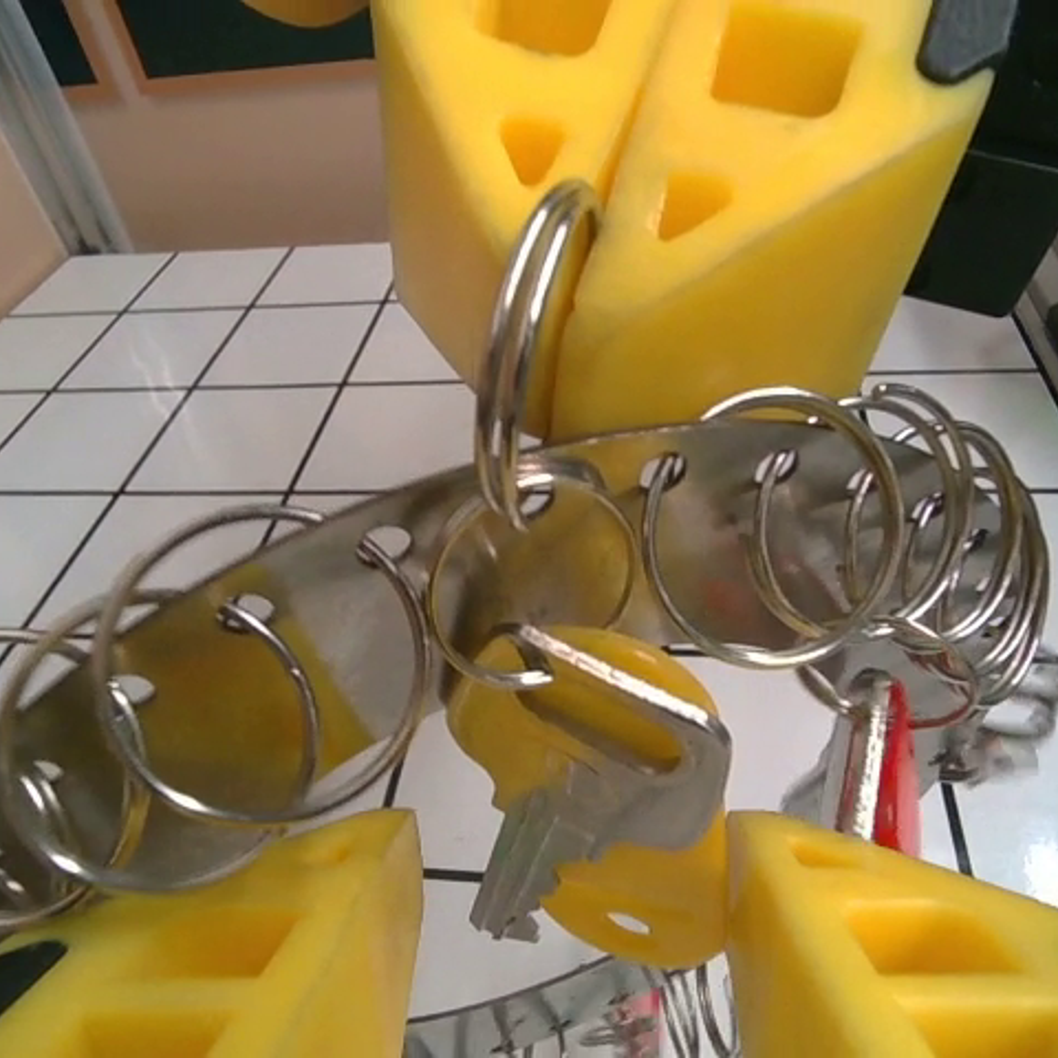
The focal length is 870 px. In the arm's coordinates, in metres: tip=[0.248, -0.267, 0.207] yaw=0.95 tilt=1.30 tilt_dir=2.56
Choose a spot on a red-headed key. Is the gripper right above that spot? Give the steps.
Red-headed key: pixel (867, 759)
Going straight down, the gripper lands at: (570, 851)
Error right in the image ≈ 0.036 m
Error up in the image ≈ 0.012 m
Image right, in the arm's axes = (cos(yaw), sin(yaw)) = (cos(0.95), sin(0.95)) = (0.582, 0.813)
Image up, in the arm's axes = (-sin(yaw), cos(yaw)) = (-0.813, 0.582)
Move = error right × image right + error up × image up = 0.036 × (0.582, 0.813) + 0.012 × (-0.813, 0.582) = (0.011, 0.036) m
New position = tip + move = (0.248, -0.267) + (0.011, 0.036) = (0.259, -0.231) m
Distance to move = √(0.011² + 0.036²) = 0.038 m
Lined up (within 0.02 m)? 0.038 ≥ 0.02, so no
